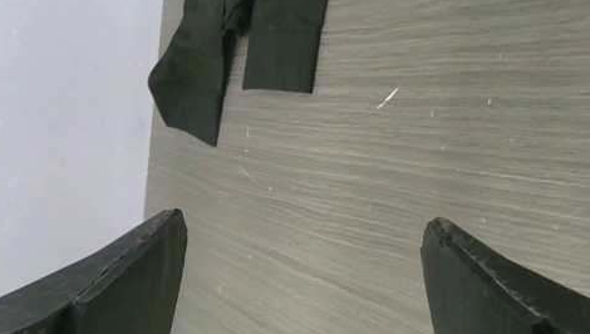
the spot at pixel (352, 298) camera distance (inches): 16.1
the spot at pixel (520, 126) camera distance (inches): 11.9
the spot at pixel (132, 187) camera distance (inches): 32.3
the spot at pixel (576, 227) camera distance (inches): 10.9
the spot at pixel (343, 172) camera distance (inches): 16.7
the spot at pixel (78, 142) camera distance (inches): 30.2
